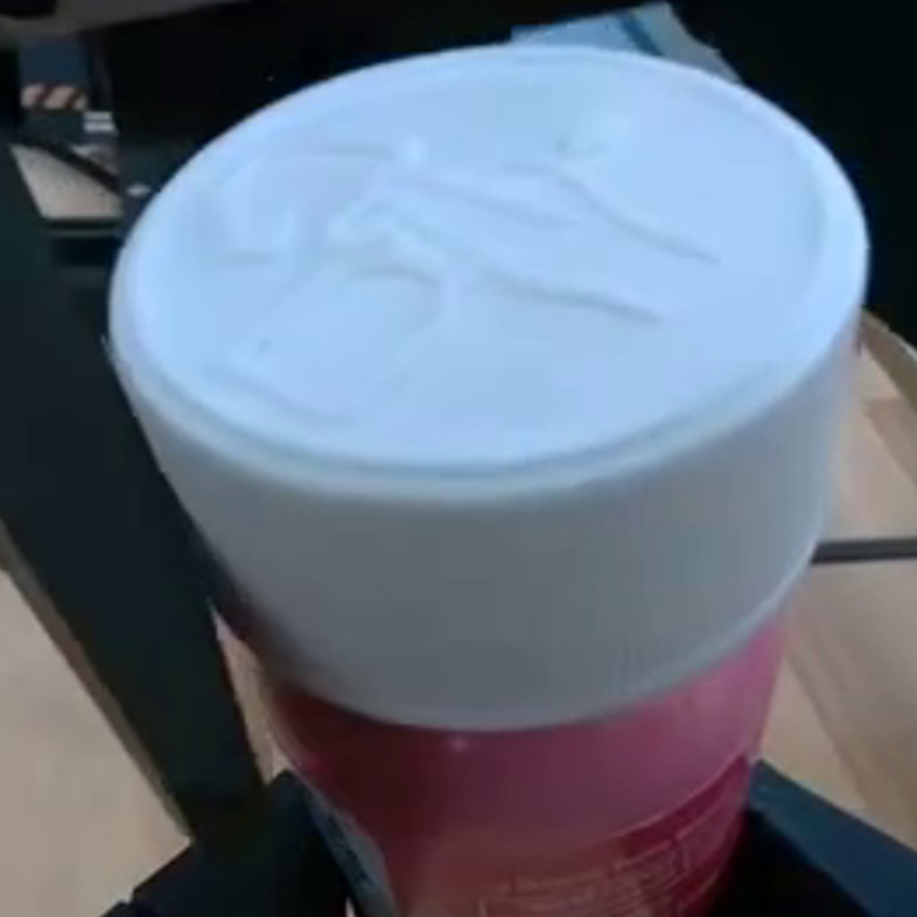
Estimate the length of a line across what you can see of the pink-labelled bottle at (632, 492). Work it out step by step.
Physical span: about 3.3 cm
Edge pixels: (255, 656), (840, 403)
Apparent span = sqrt((840 - 255)^2 + (656 - 403)^2) = 637 px
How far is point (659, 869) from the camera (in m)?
0.07
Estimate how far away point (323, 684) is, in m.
0.06
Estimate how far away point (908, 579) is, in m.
0.49
